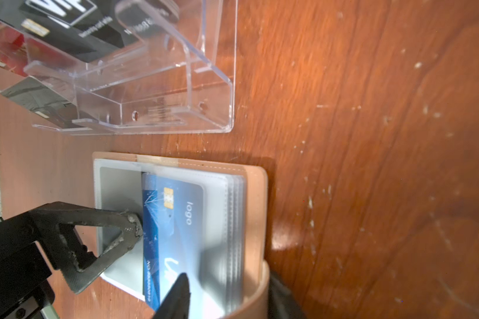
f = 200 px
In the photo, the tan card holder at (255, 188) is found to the right of the gripper.
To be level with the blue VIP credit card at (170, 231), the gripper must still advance 1 in.
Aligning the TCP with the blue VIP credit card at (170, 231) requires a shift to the left.
